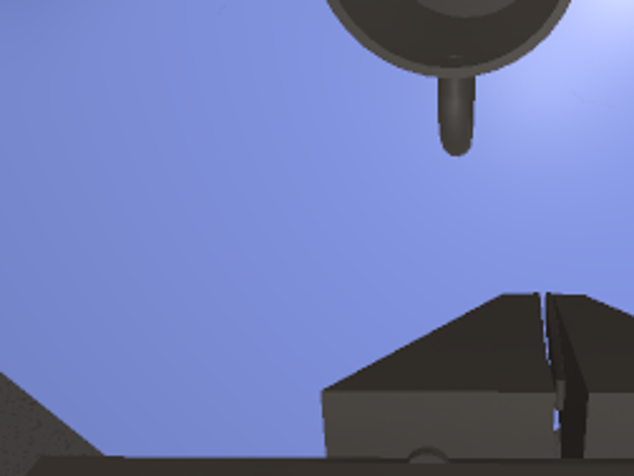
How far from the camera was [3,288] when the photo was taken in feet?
1.277

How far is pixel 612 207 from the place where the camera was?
30.0 cm

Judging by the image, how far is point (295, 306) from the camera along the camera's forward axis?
1.178ft

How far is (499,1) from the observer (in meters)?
0.269

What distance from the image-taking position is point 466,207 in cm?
31.6

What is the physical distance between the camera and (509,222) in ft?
1.032

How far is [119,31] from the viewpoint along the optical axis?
0.318 metres

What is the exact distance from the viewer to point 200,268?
36.1cm

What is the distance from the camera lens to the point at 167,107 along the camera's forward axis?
1.077 ft
